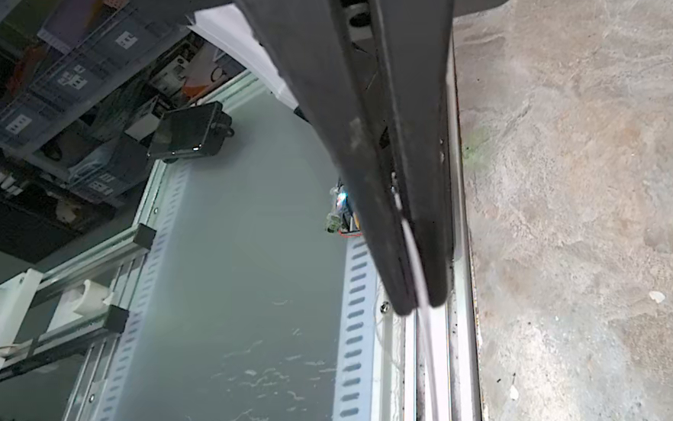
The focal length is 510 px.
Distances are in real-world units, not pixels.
The point at [661, 241] lies at a distance from the point at [664, 221] of about 1.4 cm.
The point at [664, 221] appears at a camera distance of 31.2 cm.
From the viewpoint of this photo, the point at [661, 241] is 30.9 cm away.
The point at [185, 328] has a depth from the camera of 63.9 cm.
The straight-line distance between the point at [313, 101] and the point at [639, 316] is 29.8 cm.
Between the point at [313, 101] and the point at [639, 316], the more distant from the lens is the point at [639, 316].
The point at [370, 134] sits 9.3 cm from the camera.
Along the camera's viewing axis, the point at [320, 21] is 8.9 cm out.
